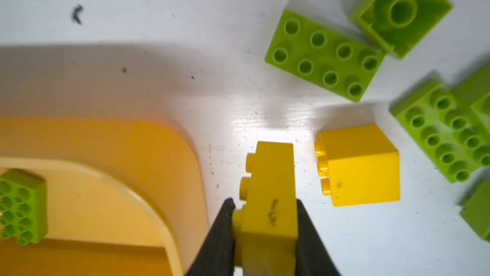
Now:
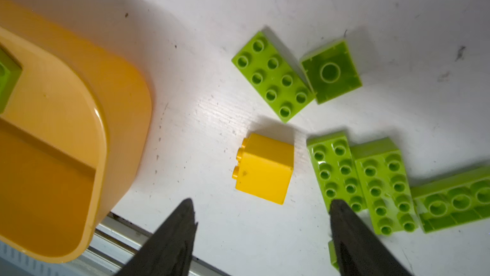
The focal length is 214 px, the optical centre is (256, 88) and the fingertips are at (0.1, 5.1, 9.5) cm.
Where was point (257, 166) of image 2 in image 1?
[352, 169]
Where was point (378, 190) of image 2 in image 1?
out of view
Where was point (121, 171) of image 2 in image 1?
[193, 238]
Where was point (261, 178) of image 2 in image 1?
[363, 181]
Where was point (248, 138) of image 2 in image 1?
[320, 140]
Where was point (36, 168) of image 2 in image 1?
[105, 274]
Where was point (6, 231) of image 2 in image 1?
out of view
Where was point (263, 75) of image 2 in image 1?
[311, 59]
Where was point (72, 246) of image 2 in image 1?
out of view
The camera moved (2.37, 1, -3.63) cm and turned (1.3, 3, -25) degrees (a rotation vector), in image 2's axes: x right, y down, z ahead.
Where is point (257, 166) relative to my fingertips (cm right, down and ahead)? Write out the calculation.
Match in image 1: (352, 169)
Lens distortion: small
Without the rotation = (352, 169) rotated by (-1.3, -3, 25) degrees = (297, 204)
Disparity in x = 297 - 257 = 40 px
Pixels from centre = 297 - 256 = 41 px
Depth = (focal length * move right - pixels from centre * move ahead) / disparity = (214 * 2.37 - 41 * (-3.63)) / 40 = (507.18 - (-148.83)) / 40 = 656.01 / 40 = 16.4 cm
Right of the camera: about 0.1 cm
Down from the camera: about 5.5 cm
Offset = (right, down, depth) - fingertips = (0.1, 5.5, 16.4) - (0.1, 5.1, 9.5) = (0.0, 0.4, 6.9) cm
Would the fingertips close on that exact spot? no
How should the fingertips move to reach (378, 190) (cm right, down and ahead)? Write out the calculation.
Match in image 1: out of view, so can't triangulate
Depth: about 16.1 cm
Right of the camera: about 9.2 cm
Down from the camera: about 7.1 cm
Offset = (right, down, depth) - fingertips = (9.2, 7.1, 16.1) - (0.1, 5.1, 9.5) = (9.1, 2.0, 6.6) cm
Would the fingertips close on that exact spot? no
